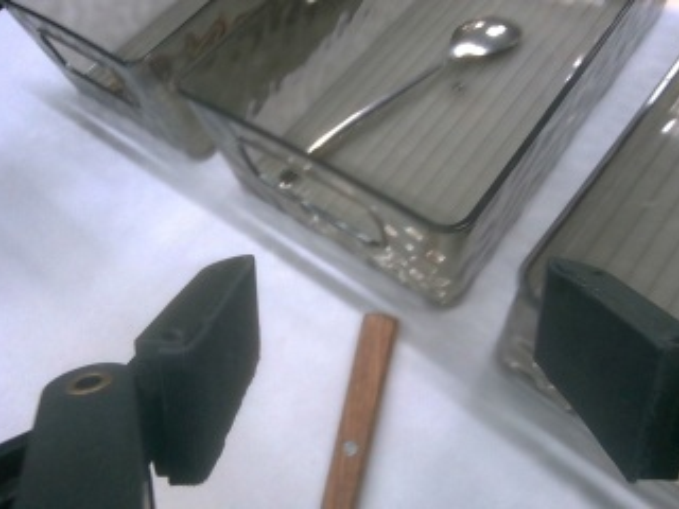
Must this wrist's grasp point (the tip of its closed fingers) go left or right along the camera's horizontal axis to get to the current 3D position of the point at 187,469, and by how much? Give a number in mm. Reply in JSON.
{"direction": "left", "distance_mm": 36}

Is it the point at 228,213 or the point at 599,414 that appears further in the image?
the point at 228,213

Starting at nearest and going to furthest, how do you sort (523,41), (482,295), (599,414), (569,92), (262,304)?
(599,414)
(569,92)
(482,295)
(262,304)
(523,41)

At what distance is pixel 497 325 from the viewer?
0.21 m

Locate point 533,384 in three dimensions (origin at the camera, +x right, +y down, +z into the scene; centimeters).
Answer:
(8.2, 5.5, 19.2)

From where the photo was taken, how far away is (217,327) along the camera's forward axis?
0.248 feet

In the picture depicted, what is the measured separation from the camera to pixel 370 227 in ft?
0.66

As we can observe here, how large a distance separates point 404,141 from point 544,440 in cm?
17.4

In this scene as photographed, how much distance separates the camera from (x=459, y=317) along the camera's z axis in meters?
0.22

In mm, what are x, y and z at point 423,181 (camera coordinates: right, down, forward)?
(47, -41, 257)

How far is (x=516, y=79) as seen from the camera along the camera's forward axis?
28.0 cm

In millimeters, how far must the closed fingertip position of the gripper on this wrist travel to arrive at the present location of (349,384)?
105

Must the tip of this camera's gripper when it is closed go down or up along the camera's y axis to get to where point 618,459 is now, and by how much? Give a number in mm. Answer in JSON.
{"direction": "down", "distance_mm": 25}

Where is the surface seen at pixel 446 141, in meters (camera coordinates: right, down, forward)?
(0.063, -0.066, 0.268)

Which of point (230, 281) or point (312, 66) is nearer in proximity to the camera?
point (230, 281)

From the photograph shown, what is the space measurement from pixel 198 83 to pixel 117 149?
0.407ft

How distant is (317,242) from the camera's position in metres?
0.25

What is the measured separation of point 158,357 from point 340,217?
159 mm

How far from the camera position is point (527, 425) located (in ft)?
0.63

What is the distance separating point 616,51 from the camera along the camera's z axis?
21.6 cm

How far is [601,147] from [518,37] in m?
0.10

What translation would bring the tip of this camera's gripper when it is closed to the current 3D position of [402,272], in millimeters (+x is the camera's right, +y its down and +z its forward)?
(16, 0, 100)

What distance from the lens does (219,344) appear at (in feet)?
0.25

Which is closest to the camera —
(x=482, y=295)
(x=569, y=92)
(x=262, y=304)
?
(x=569, y=92)

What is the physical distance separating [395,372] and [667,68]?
237 mm

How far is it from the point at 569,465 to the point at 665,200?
0.14 metres

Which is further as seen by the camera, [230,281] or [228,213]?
[228,213]
